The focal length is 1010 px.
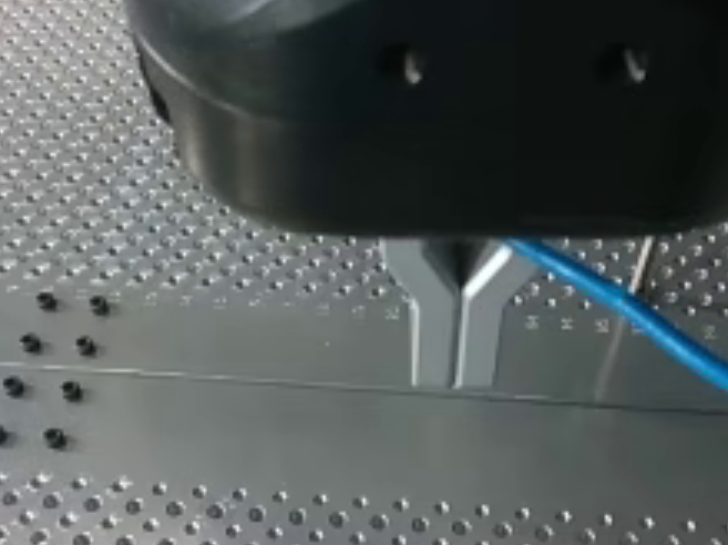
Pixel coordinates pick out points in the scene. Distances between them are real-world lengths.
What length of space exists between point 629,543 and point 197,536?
208 mm

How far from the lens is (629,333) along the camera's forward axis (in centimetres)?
56.9

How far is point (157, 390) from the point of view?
1.768 feet

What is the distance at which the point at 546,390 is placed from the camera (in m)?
0.540

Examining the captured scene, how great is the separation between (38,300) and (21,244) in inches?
1.98

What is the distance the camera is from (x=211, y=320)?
0.572 metres

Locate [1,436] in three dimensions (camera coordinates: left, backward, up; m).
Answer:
(0.184, -0.514, -0.084)

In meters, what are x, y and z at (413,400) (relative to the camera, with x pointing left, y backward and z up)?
(-0.027, -0.536, -0.068)

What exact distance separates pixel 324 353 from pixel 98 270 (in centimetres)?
14.7

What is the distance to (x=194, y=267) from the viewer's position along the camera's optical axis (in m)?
0.600

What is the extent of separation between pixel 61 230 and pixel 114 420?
149 mm

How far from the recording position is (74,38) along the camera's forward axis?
75.3cm

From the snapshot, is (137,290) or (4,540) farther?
(137,290)

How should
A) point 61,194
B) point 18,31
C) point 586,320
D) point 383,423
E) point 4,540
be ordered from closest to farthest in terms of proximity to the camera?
point 4,540, point 383,423, point 586,320, point 61,194, point 18,31

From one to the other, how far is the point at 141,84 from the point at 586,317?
1.160 ft

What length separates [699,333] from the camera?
56.9 cm

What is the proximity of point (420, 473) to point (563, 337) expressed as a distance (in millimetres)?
122

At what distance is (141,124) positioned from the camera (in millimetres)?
689

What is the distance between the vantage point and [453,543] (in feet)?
1.569

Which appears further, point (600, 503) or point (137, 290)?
point (137, 290)

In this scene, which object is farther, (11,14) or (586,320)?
(11,14)

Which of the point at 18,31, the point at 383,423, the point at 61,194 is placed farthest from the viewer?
the point at 18,31

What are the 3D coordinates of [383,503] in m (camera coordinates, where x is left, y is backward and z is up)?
(-0.010, -0.493, -0.114)
